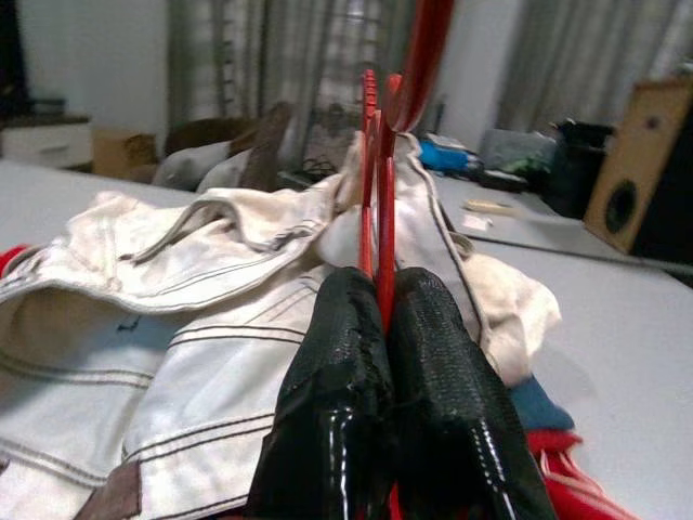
(1) How far does the camera sit from the surface at (182, 426), in centimetres? Just the number.
Solution: 17.9
(2) How far does the camera sit from the surface at (619, 197), in centimetres? Just the number.
Solution: 86.2
(3) How far does the camera sit from the surface at (651, 212), in centimetres? Just the number.
Solution: 78.3
(4) How far does the camera sit from the surface at (282, 294), in centimetres? Just the number.
Solution: 26.0
(5) How far does the camera sit from the surface at (265, 258), in centimetres? Just the number.
Solution: 27.5
(6) How far does the camera sit from the surface at (25, 489), in centimetres? Just the number.
Solution: 18.9
